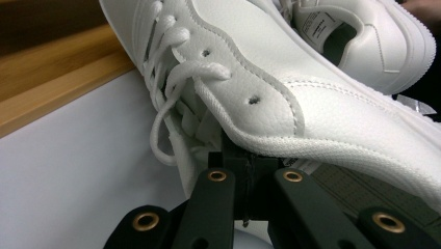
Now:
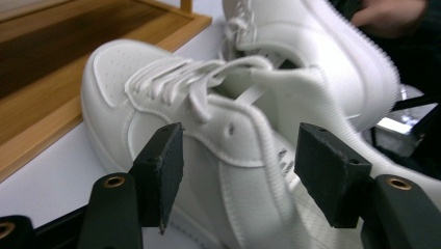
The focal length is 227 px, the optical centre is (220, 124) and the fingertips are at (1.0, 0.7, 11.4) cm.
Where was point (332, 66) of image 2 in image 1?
[383, 27]
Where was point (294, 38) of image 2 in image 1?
[354, 4]
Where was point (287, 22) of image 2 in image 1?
out of view
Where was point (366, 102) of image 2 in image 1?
[407, 61]
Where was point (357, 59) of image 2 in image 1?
[404, 26]
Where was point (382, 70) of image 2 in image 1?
[424, 36]
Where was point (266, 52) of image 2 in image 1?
[322, 18]
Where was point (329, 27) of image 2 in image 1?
[380, 0]
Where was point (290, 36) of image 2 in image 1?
[351, 2]
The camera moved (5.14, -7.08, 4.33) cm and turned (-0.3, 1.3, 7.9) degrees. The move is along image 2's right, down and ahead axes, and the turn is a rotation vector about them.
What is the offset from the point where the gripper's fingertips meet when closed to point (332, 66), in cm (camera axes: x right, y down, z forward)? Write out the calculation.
In image 1: (383, 27)
Lens distortion: small
Corrected for the turn = (383, 27) rotated by (0.3, -1.3, -7.9) degrees = (361, 6)
Disparity in y = 6 - 66 = -60 px
Pixels from centre = 6 - 124 = -118 px
Depth = (focal length · move down - pixels from centre · move ahead) / disparity = (227 · (-7.08) - (-118) · 4.33) / (-60) = (-1607.16 - (-510.94)) / (-60) = -1096.22 / (-60) = 18.3 cm
Right of the camera = (x - centre x) · depth / focal length = (332 - 220) · 18.3 / 227 = 9.0 cm
Down from the camera = (y - centre y) · depth / focal length = (66 - 124) · 18.3 / 227 = -4.7 cm
From the fingertips = (right, down, depth) - fingertips = (9.0, -4.7, 18.3) - (1.0, 0.7, 11.4) = (8.0, -5.4, 6.9) cm
Would closing now pinch that exact spot? no
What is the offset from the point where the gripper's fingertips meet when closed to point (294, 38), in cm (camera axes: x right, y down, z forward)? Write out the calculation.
In image 1: (354, 4)
Lens distortion: small
Corrected for the turn = (354, 4) rotated by (0.3, -1.3, -7.9) degrees = (330, -13)
Disparity in y = -13 - 38 = -51 px
Pixels from centre = -13 - 124 = -137 px
Depth = (focal length · move down - pixels from centre · move ahead) / disparity = (227 · (-7.08) - (-137) · 4.33) / (-51) = (-1607.16 - (-593.21)) / (-51) = -1013.95 / (-51) = 19.9 cm
Right of the camera = (x - centre x) · depth / focal length = (294 - 220) · 19.9 / 227 = 6.5 cm
Down from the camera = (y - centre y) · depth / focal length = (38 - 124) · 19.9 / 227 = -7.5 cm
From the fingertips = (right, down, depth) - fingertips = (6.5, -7.5, 19.9) - (1.0, 0.7, 11.4) = (5.5, -8.2, 8.5) cm
Would closing now pinch that exact spot? no
